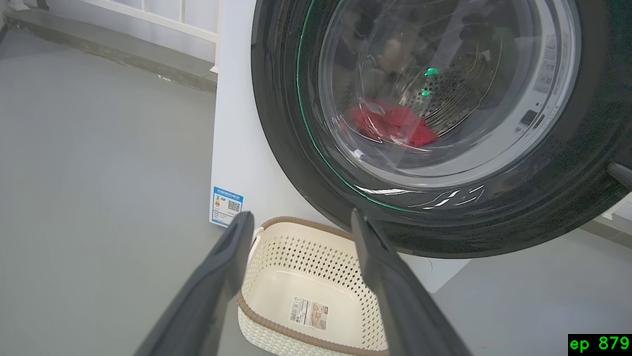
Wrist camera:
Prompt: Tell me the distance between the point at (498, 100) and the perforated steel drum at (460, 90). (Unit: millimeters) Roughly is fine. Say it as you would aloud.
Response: fifty-five millimetres

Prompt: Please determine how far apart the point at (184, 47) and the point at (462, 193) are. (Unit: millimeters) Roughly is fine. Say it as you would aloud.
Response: one thousand one hundred eight millimetres

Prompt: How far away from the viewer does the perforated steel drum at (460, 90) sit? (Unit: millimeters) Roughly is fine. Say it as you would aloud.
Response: three hundred eighty-eight millimetres

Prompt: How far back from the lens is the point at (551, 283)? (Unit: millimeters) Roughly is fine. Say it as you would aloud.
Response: eight hundred four millimetres

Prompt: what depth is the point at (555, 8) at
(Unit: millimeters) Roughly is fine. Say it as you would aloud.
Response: two hundred eighty-five millimetres

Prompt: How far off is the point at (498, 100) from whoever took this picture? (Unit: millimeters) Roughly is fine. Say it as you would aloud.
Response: three hundred sixty-six millimetres

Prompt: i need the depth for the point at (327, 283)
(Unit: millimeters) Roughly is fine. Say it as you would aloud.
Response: five hundred fifty millimetres

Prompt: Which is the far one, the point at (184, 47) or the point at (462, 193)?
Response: the point at (184, 47)

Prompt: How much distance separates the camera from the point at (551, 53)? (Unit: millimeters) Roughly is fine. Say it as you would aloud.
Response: three hundred fifteen millimetres

